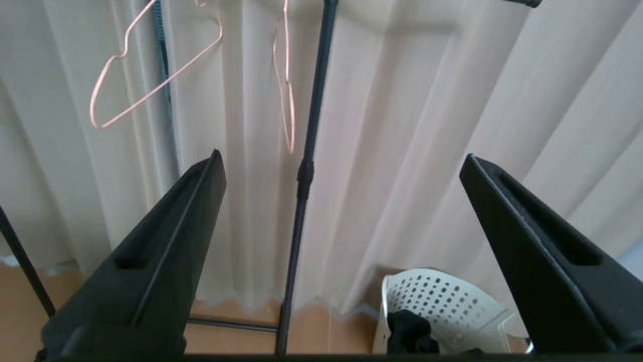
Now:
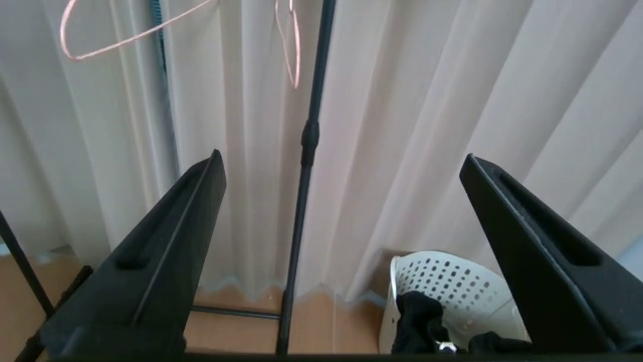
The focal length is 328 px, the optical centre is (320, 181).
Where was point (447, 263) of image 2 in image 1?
[438, 280]
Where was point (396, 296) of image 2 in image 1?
[387, 313]
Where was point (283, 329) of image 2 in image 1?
[281, 342]
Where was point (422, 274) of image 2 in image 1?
[414, 289]
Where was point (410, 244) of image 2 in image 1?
[403, 261]
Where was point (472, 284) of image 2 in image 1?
[461, 300]
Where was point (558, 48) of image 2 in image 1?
[537, 90]
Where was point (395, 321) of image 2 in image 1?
[386, 337]
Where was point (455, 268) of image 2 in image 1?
[445, 285]
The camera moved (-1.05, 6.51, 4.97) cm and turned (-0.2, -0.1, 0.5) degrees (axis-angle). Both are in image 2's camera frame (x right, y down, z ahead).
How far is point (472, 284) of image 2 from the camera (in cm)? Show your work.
Match in image 1: (461, 300)
Lens distortion: small
Without the rotation = (461, 300) rotated by (0.2, 0.1, -0.5) degrees = (463, 298)
Disparity in y = 298 - 284 = 14 px
Pixels from centre = 298 - 181 = 117 px
Depth = (focal length × move down - pixels from centre × move ahead) / disparity = (328 × 6.51 - 117 × 4.97) / 14 = (2135.28 - 581.49) / 14 = 1553.79 / 14 = 111.0 cm
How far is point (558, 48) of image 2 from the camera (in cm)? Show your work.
Match in image 1: (537, 90)
Lens distortion: small
Without the rotation = (537, 90) rotated by (0.2, 0.1, -0.5) degrees = (537, 87)
Disparity in y = 87 - 48 = 39 px
Pixels from centre = 87 - 181 = -94 px
Depth = (focal length × move down - pixels from centre × move ahead) / disparity = (328 × 6.51 - (-94) × 4.97) / 39 = (2135.28 - (-467.18)) / 39 = 2602.46 / 39 = 66.7 cm
